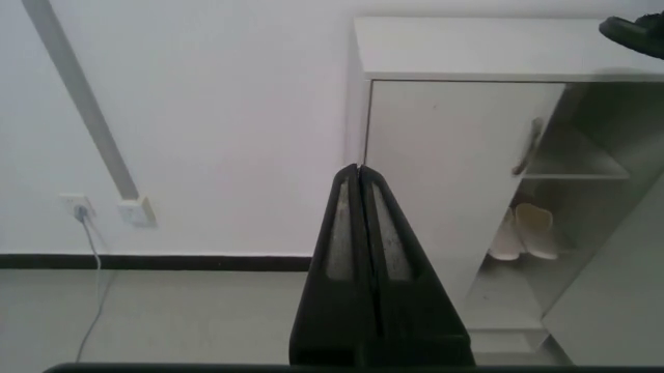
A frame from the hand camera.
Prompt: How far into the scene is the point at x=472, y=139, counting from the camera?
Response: 39.7 cm

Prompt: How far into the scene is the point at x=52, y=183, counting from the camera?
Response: 74.4 cm

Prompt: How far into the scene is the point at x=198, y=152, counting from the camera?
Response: 68.9 cm

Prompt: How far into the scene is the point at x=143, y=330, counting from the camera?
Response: 81.1 cm

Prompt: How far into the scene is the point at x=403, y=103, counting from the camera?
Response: 36.2 cm

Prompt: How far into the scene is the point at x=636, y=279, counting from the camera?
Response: 52.0 cm

